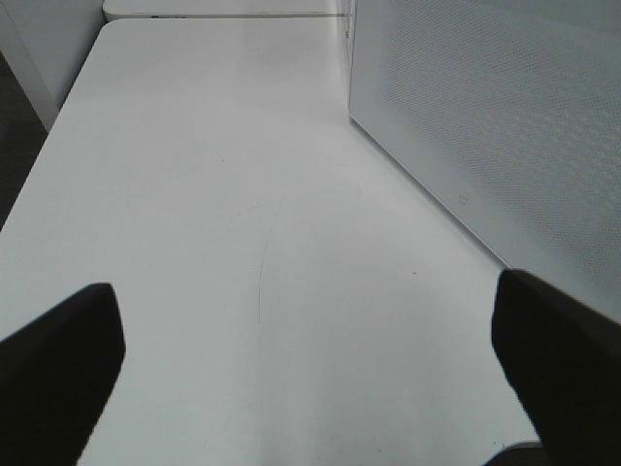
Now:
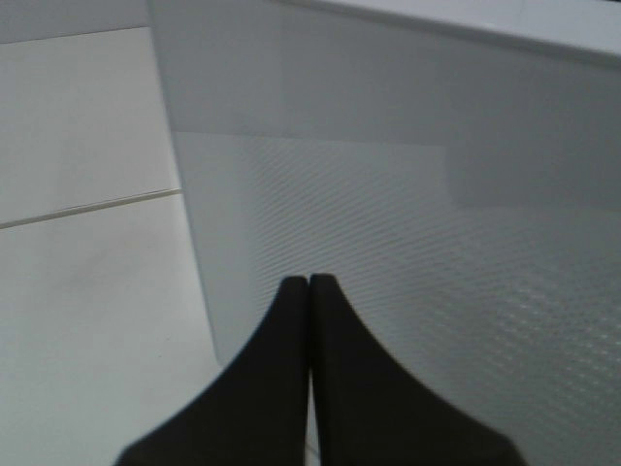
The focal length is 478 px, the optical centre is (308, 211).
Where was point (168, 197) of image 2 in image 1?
[334, 18]
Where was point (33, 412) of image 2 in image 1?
[250, 117]
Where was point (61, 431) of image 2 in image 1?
[265, 128]
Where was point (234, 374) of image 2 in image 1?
on the gripper
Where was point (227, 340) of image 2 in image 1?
[364, 97]
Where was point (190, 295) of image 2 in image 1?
[341, 81]
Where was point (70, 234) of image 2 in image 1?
[268, 30]
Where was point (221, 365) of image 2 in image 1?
[354, 118]
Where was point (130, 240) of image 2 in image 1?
[306, 41]
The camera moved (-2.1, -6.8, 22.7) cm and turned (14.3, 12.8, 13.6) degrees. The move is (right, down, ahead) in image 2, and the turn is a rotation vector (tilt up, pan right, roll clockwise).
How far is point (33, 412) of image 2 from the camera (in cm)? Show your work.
Same point in image 1: (250, 117)
Lens distortion: small
Without the rotation = (250, 117) rotated by (-14.3, -12.8, -13.6) degrees = (131, 265)
Shift in y = 265 - 412 = -147 px
Pixels from centre = 265 - 211 = 54 px
Depth = (focal length · move down - pixels from centre · move ahead) / shift = (478 · (-6.8) - 54 · 22.7) / (-147) = (-3250.4 - 1225.8) / (-147) = -4476.2 / (-147) = 30.5 cm
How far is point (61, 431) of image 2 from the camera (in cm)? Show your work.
Same point in image 1: (265, 128)
Lens distortion: small
Without the rotation = (265, 128) rotated by (-14.3, -12.8, -13.6) degrees = (150, 273)
Shift in y = 273 - 431 = -158 px
Pixels from centre = 273 - 211 = 62 px
Depth = (focal length · move down - pixels from centre · move ahead) / shift = (478 · (-6.8) - 62 · 22.7) / (-158) = (-3250.4 - 1407.4) / (-158) = -4657.8 / (-158) = 29.5 cm
